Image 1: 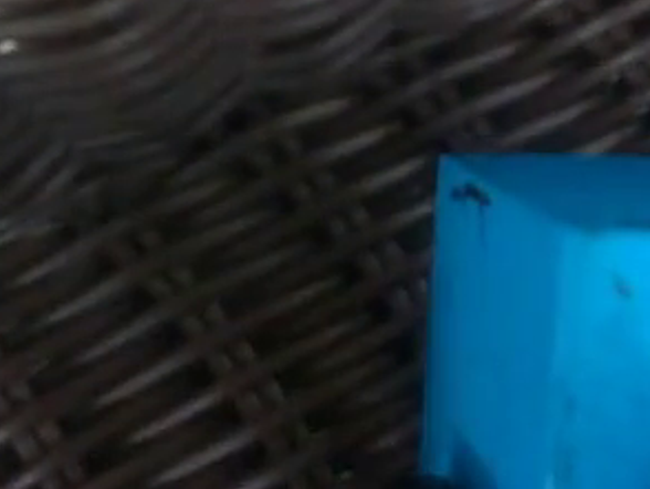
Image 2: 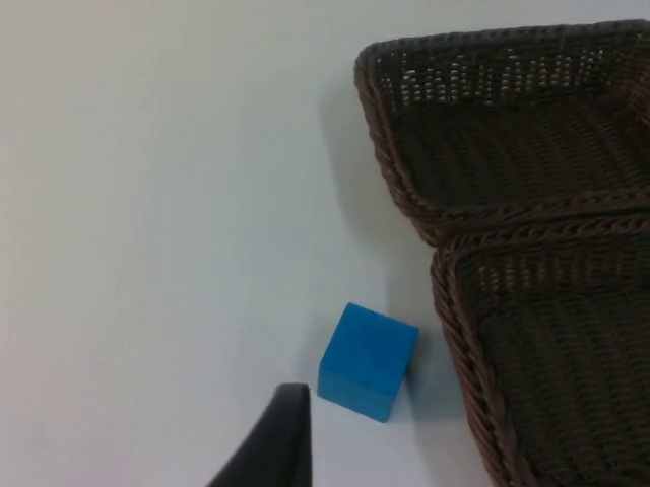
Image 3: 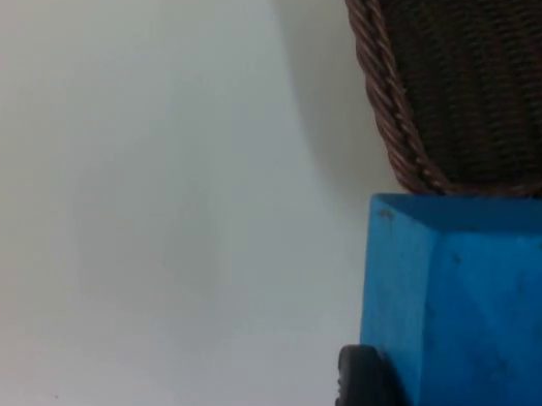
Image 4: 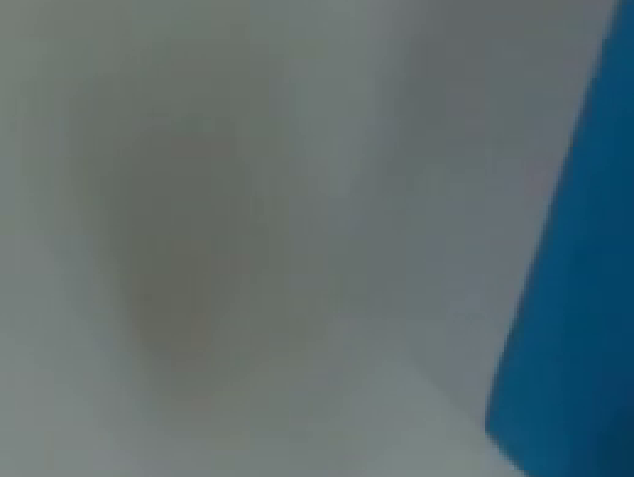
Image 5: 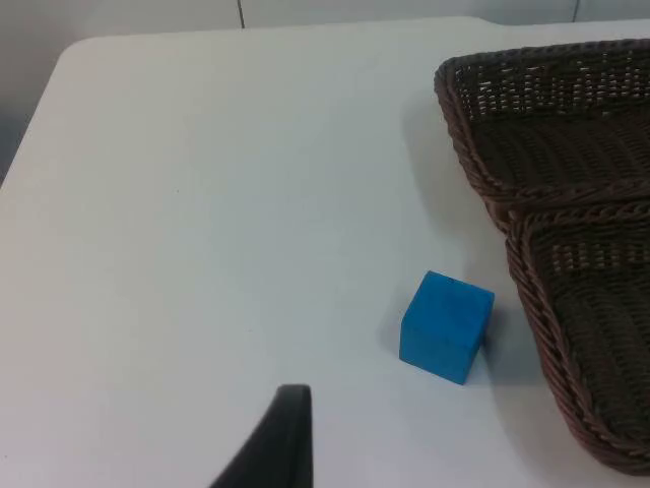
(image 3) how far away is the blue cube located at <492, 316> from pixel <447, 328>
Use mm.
7 mm

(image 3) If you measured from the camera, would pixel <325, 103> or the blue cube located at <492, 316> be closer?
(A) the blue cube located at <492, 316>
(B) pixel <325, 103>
(A) the blue cube located at <492, 316>

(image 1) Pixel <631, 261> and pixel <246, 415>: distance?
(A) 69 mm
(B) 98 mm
(A) 69 mm

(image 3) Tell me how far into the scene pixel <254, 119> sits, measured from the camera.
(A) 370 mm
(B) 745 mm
(A) 370 mm

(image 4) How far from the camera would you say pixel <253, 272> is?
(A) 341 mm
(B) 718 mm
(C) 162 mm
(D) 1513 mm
(C) 162 mm

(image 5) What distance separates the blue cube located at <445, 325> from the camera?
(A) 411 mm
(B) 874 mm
(A) 411 mm

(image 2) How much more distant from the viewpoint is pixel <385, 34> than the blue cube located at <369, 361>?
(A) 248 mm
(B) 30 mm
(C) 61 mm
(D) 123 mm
(A) 248 mm

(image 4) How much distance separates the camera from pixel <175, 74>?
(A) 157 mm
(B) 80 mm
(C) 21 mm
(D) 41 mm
(A) 157 mm

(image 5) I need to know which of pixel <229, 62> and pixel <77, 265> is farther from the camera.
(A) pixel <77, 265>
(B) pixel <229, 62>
(B) pixel <229, 62>

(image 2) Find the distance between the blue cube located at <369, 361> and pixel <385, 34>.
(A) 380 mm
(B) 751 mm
(A) 380 mm

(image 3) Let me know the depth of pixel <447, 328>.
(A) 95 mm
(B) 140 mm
(A) 95 mm

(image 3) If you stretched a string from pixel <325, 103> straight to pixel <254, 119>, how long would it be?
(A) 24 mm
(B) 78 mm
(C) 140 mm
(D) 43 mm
(D) 43 mm

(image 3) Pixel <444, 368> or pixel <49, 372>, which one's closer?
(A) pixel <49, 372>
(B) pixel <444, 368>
(B) pixel <444, 368>

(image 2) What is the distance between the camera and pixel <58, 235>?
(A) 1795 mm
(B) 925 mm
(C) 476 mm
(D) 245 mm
(C) 476 mm

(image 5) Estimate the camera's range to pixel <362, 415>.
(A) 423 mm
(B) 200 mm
(A) 423 mm

